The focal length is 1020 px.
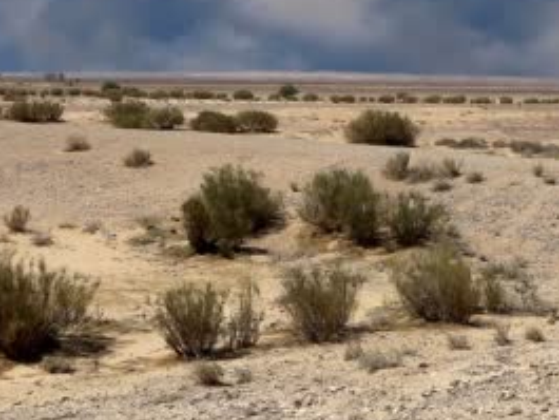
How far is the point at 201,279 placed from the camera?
1853 centimetres

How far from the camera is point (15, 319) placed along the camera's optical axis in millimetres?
13326

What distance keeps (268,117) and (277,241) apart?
22529 millimetres

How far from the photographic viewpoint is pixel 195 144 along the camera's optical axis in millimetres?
30432

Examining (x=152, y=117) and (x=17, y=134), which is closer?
(x=17, y=134)

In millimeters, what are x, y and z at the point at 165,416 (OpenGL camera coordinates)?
(-1034, -1888, -9522)

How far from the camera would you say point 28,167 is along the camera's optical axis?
28416 mm

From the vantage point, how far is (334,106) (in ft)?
228

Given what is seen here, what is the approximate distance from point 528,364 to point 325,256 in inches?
392

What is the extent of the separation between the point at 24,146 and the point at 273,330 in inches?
744

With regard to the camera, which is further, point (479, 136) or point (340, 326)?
point (479, 136)

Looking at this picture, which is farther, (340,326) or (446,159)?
(446,159)

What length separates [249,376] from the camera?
36.8 feet

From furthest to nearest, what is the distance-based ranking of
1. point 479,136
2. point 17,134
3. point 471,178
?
1. point 479,136
2. point 17,134
3. point 471,178

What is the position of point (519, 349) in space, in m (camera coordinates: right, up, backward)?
(2.75, -1.60, -11.57)

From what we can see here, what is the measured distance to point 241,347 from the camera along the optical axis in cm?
1316

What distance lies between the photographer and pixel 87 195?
84.4 feet

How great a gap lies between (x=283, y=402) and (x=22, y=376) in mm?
4274

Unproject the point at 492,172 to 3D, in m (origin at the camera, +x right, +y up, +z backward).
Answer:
(5.33, 0.94, -25.15)

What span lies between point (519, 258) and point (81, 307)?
342 inches

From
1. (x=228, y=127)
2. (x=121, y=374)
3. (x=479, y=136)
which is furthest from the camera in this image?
(x=479, y=136)

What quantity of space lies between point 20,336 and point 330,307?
157 inches

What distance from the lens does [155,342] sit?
14.0m
